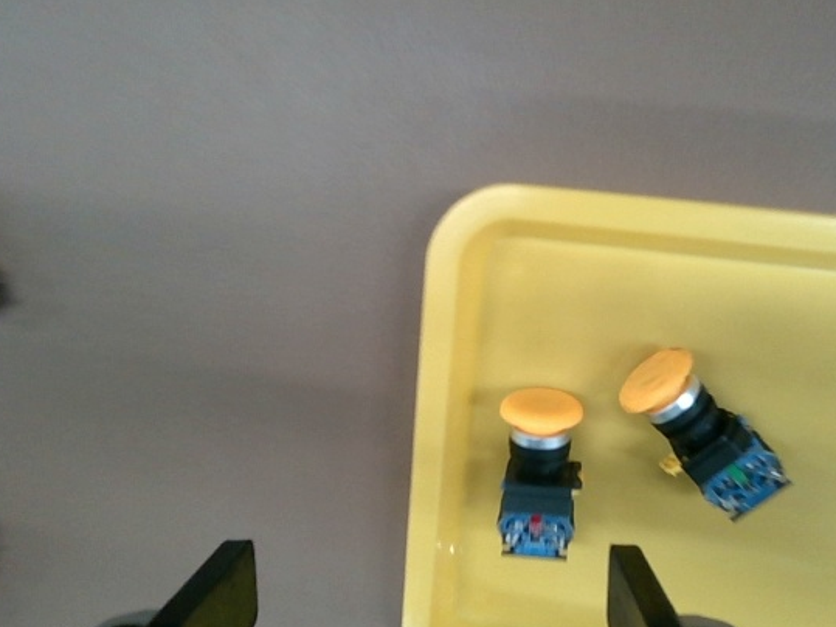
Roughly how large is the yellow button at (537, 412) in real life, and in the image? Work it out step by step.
Actual size ≈ 3.7 cm
Edge pixels: (501, 412), (582, 412)
Apparent size = 582 - 501 = 81 px
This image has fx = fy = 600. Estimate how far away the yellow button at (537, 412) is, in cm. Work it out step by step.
Depth = focal length × actual size / apparent size = 600 × 3.7 / 81 = 27.4 cm
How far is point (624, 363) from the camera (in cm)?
28.8
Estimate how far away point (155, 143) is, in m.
0.291
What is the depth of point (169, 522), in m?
0.346
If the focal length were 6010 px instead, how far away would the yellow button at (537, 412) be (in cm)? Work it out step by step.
Depth = focal length × actual size / apparent size = 6010 × 3.7 / 81 = 274.5 cm
